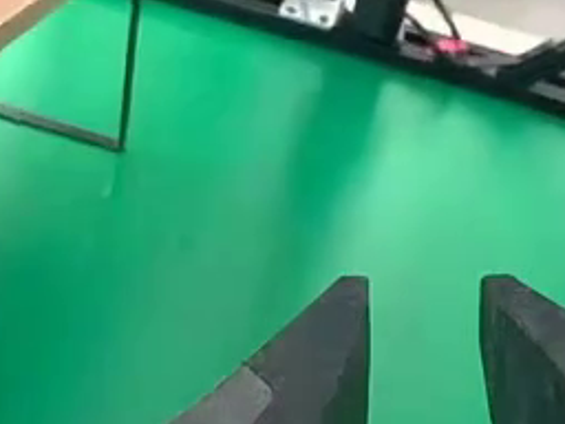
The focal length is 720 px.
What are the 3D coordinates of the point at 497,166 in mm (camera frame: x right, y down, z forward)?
(171, -36, 553)

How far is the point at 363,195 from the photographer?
0.489 meters

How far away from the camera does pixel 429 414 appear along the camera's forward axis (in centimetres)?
35.8

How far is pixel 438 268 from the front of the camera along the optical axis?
446 mm

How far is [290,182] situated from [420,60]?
0.769ft

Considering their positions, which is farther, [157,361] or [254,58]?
[254,58]

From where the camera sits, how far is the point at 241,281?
40.7cm

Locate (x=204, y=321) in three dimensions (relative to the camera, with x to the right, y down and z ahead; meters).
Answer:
(-0.039, 0.056, 0.379)

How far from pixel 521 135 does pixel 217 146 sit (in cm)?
27.2

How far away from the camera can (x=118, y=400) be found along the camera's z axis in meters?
0.334

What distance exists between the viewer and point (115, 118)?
1.651ft

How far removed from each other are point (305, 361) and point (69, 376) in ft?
0.943

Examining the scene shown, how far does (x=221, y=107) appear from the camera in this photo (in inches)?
21.36

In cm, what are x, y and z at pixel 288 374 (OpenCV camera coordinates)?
(0.1, 1.6, 7.3)

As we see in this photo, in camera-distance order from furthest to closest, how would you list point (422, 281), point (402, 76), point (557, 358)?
point (402, 76) → point (422, 281) → point (557, 358)

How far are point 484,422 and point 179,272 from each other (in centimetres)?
18.0

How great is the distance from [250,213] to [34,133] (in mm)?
148

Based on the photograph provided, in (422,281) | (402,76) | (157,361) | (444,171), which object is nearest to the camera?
(157,361)

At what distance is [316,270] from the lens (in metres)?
0.424

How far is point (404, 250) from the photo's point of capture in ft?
1.487

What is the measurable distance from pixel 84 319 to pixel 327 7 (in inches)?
16.38

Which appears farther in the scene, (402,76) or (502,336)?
(402,76)

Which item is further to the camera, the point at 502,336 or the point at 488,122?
the point at 488,122
